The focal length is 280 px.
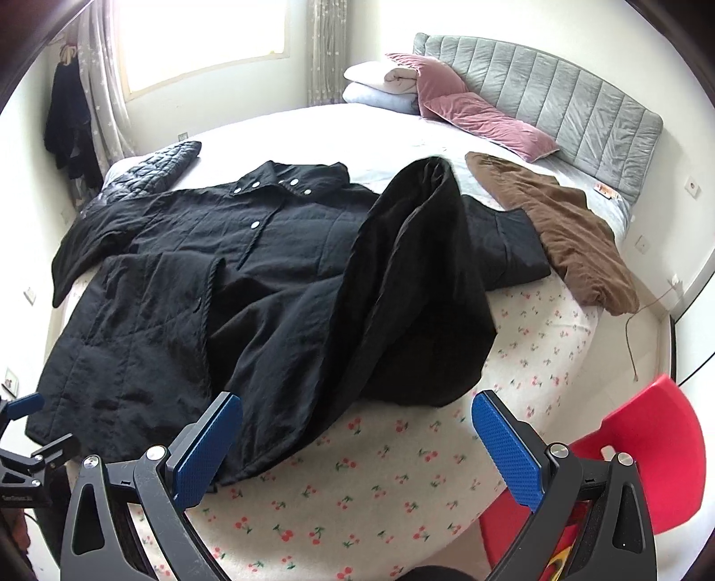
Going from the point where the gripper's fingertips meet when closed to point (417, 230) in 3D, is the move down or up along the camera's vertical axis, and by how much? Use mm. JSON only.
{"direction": "up", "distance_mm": 80}

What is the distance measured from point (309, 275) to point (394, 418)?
21.2 centimetres

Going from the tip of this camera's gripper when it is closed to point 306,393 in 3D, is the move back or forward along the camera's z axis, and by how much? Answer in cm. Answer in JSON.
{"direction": "forward", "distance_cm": 5.3}

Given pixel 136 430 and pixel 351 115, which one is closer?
pixel 136 430

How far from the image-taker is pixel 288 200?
19.01 inches

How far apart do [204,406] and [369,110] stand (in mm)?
1671

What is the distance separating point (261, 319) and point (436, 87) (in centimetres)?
165.8

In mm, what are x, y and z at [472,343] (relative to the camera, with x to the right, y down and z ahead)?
(94, 25, 215)

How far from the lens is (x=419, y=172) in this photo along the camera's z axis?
153 mm

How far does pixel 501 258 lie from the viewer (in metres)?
0.35

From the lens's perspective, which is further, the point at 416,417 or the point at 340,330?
the point at 416,417

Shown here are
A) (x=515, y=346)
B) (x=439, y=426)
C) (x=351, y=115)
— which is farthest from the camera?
(x=351, y=115)

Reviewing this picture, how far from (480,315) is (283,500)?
0.23m

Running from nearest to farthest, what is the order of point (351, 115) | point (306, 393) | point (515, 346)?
1. point (306, 393)
2. point (515, 346)
3. point (351, 115)

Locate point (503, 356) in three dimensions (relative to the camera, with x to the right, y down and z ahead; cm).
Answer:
(18.2, 5.4, 30.9)

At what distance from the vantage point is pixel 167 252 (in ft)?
1.02

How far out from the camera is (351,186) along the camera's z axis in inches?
19.99

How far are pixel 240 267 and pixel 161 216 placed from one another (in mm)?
295

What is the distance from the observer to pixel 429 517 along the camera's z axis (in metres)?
0.19

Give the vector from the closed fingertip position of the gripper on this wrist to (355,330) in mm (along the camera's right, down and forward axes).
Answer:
(-2, -27, 27)

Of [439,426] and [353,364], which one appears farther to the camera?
[439,426]

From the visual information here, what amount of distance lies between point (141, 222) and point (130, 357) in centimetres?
34.5

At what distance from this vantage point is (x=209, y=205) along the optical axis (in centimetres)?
49.2

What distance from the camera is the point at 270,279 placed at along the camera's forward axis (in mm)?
359

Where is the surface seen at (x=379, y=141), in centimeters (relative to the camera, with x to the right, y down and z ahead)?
(7.5, -60.8, 84.7)

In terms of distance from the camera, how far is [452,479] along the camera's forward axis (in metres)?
0.22

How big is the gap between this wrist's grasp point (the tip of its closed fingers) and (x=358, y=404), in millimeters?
149
